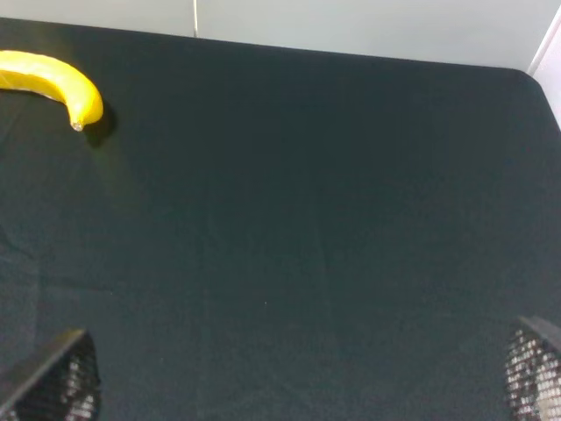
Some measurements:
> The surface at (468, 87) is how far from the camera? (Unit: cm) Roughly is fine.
61cm
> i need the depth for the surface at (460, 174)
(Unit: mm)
508mm
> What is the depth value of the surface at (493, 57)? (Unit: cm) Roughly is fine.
63cm
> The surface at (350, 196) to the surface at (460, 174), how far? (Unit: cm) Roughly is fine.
12cm
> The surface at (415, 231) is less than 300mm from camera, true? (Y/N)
N
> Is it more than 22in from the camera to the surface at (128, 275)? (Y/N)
N
